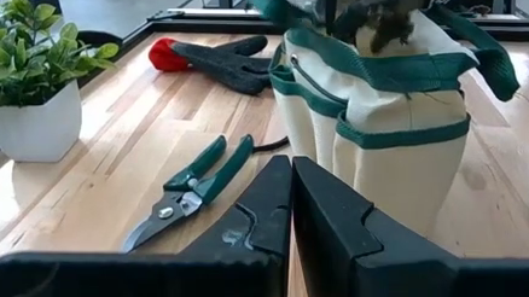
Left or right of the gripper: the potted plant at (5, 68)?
left
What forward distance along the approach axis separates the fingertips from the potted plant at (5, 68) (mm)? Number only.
212
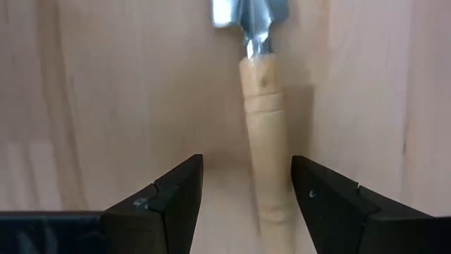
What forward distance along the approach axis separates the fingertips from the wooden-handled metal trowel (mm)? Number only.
21
